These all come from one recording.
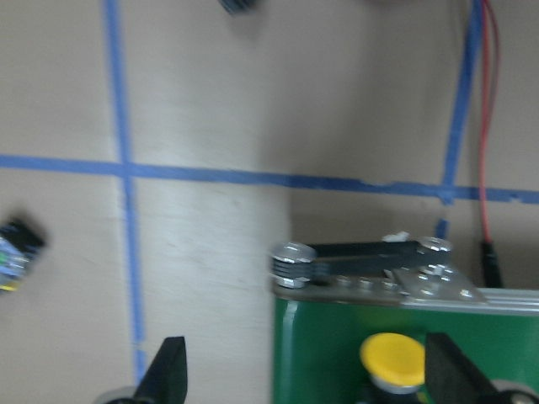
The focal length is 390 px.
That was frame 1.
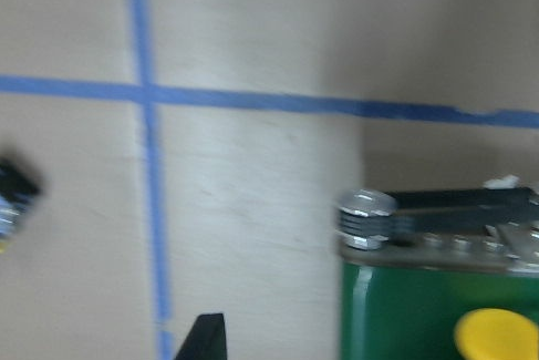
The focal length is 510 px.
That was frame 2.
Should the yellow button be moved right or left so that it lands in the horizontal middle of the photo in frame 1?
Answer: left
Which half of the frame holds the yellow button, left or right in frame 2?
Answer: right
